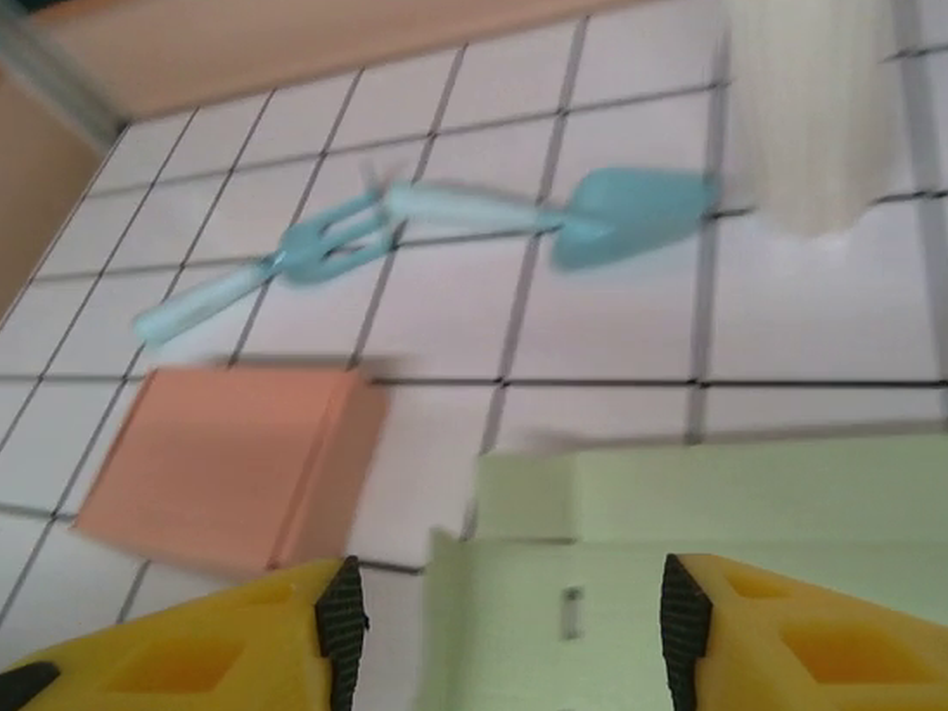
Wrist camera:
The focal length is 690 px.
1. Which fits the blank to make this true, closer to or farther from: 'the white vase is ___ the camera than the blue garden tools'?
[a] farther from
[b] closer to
b
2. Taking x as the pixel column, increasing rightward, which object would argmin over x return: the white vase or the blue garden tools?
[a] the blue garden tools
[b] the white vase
a
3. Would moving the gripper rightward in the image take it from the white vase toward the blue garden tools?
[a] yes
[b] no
b
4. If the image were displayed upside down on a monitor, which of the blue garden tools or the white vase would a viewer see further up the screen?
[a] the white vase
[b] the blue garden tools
b
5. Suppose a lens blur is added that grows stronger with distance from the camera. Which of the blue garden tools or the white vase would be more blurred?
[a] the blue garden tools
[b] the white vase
a
